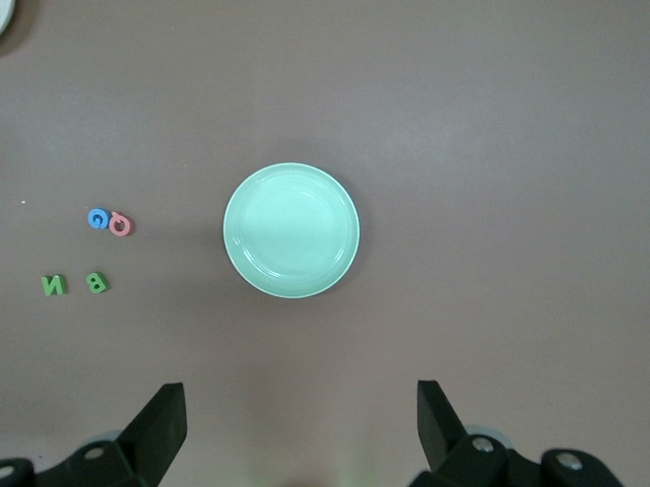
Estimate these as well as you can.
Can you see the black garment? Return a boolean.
False
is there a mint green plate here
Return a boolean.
True
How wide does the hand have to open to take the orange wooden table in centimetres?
This image doesn't seem to have an orange wooden table in it.
